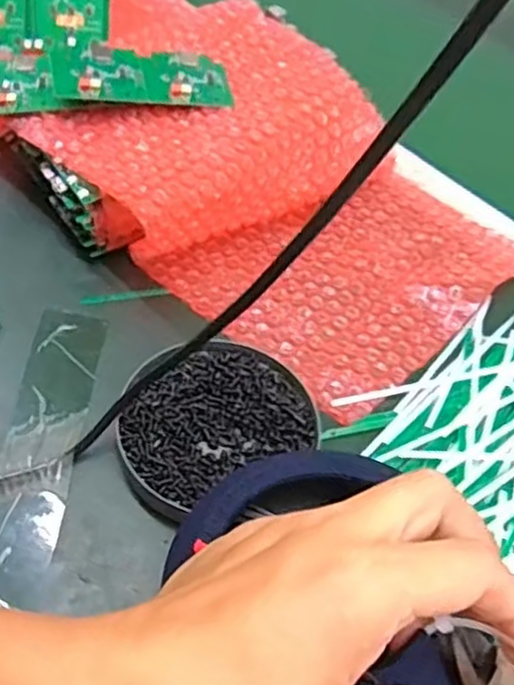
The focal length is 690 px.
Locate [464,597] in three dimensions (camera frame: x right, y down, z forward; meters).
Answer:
(0.061, 0.079, 0.214)

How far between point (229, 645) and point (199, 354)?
0.784 ft

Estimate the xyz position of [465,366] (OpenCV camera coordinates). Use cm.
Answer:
(12.4, 2.0, 46.6)

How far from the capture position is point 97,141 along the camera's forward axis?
455mm

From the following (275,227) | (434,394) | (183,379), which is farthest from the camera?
(275,227)

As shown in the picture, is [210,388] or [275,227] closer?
[210,388]

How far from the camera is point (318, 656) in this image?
197 mm

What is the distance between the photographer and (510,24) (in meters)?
0.727

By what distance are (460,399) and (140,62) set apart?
302 mm

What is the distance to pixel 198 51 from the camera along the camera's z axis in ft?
1.722

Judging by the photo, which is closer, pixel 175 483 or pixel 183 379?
pixel 175 483

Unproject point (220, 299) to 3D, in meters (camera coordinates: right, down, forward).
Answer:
(-0.028, -0.025, 0.471)

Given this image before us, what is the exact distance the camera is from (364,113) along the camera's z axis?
521 millimetres

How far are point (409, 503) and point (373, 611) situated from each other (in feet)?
0.159

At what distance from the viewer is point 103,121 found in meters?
0.469

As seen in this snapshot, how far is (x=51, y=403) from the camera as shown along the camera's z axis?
1.332ft

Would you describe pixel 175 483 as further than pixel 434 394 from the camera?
No

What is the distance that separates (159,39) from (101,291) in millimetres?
191

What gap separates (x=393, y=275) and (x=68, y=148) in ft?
0.757

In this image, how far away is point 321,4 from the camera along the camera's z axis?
73.7 centimetres

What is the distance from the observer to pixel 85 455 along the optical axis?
14.95 inches

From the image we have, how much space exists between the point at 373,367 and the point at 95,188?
0.206 m

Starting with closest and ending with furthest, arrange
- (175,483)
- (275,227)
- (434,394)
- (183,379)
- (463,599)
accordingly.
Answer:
(463,599), (175,483), (183,379), (434,394), (275,227)
